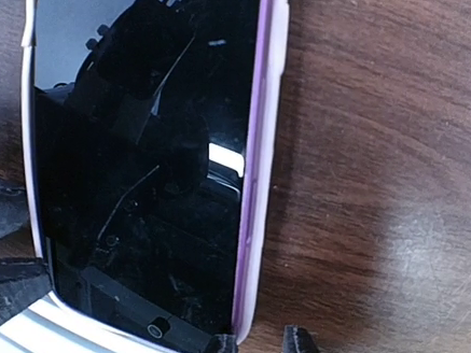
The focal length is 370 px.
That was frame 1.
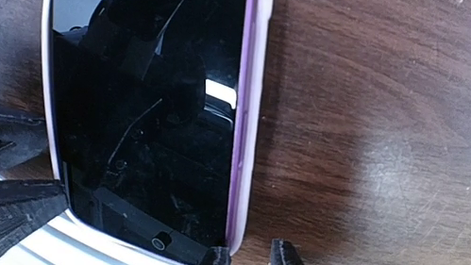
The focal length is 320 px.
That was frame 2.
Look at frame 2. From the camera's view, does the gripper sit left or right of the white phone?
Right

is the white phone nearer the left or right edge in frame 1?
Left

